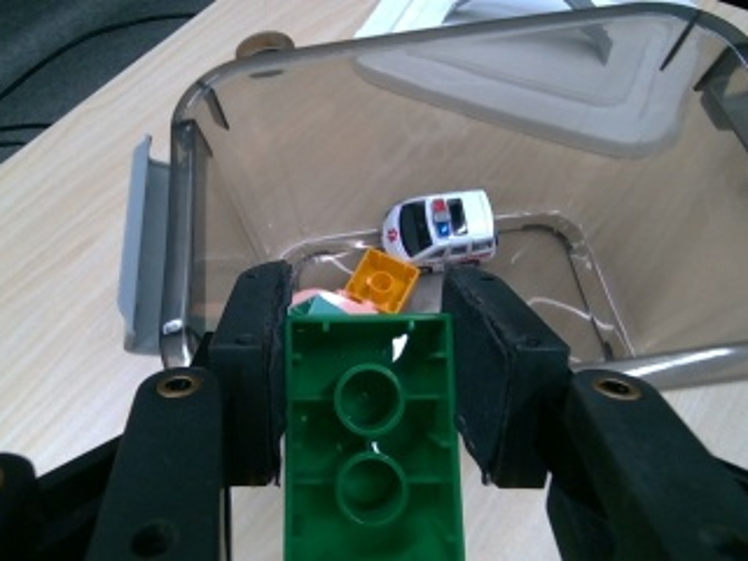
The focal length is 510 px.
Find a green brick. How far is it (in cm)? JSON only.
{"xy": [372, 463], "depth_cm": 8.3}
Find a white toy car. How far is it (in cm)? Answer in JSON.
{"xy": [438, 230], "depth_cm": 27.4}
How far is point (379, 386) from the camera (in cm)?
8.7
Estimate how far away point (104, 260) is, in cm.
33.7
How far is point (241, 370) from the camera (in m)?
0.08
